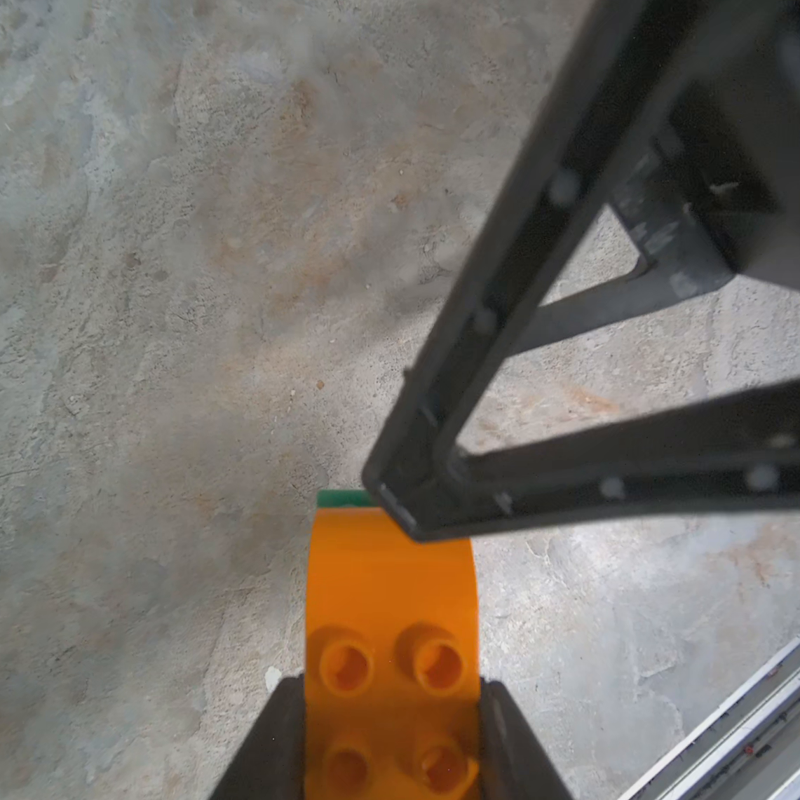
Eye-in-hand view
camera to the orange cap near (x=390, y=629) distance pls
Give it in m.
Around 0.076m.

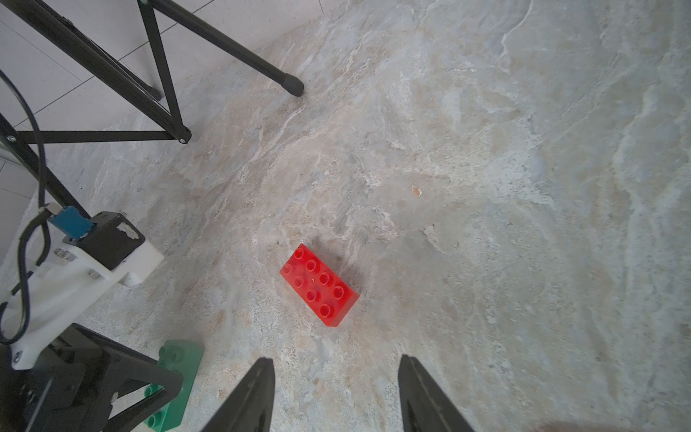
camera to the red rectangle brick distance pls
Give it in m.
Around 0.196m.

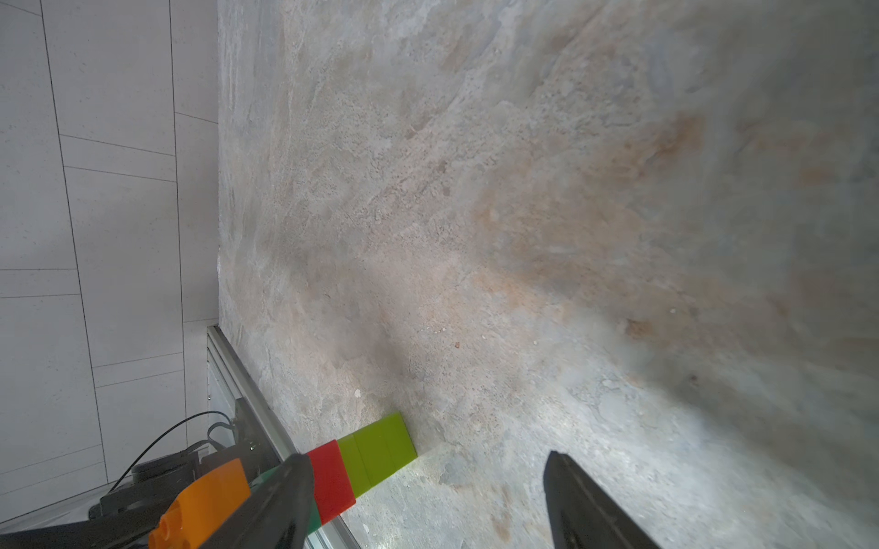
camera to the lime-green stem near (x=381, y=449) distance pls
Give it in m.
Around 0.202m.

